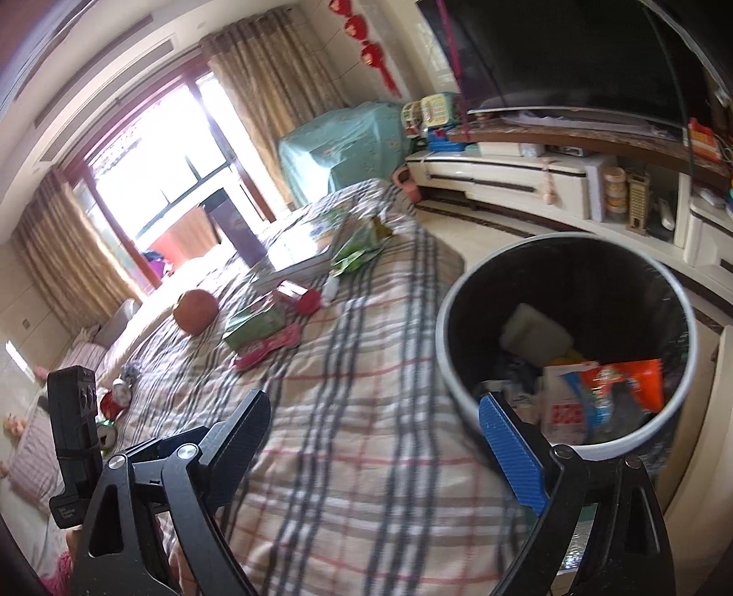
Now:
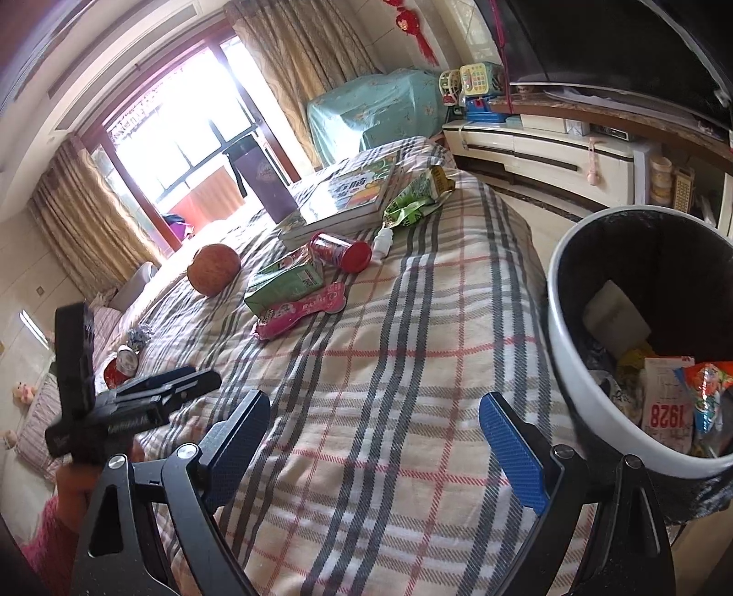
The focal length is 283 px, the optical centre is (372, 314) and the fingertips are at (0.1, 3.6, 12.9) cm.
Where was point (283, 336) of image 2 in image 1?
[255, 367]
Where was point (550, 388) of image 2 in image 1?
[437, 394]
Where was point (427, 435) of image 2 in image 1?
[352, 432]
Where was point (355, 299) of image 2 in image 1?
[308, 336]
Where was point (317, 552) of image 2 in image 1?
[280, 523]
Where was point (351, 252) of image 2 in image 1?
[304, 298]
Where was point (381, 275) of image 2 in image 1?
[328, 316]
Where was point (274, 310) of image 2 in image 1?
[247, 347]
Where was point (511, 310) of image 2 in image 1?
[416, 339]
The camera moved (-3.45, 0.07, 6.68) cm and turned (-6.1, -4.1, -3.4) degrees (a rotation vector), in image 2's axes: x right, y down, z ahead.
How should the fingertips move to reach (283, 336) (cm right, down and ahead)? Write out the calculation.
Same point in image 1: (255, 367)
Lens distortion: small
Without the rotation = (255, 367) rotated by (6.1, 4.1, 3.4) degrees = (277, 329)
Parallax in y = 329 - 336 = -7 px, too small to triangulate
Depth by eye ≈ 25.6 cm
Right of the camera ≈ -8.3 cm
Down from the camera ≈ 2.0 cm
From the fingertips = (right, down, depth) - fingertips = (-8.3, 2.0, 25.6) - (0.1, 3.6, 12.9) = (-8.4, -1.6, 12.7) cm
Would the fingertips close on that exact spot? no
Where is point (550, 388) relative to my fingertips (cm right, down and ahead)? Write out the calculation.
Same point in image 1: (437, 394)
Lens distortion: too large to triangulate
Depth by eye ≈ 11.8 cm
Right of the camera ≈ 8.9 cm
Down from the camera ≈ 3.7 cm
From the fingertips = (right, down, depth) - fingertips = (8.9, 3.7, 11.8) - (0.1, 3.6, 12.9) = (8.8, 0.1, -1.1) cm
Would the fingertips close on that exact spot? no
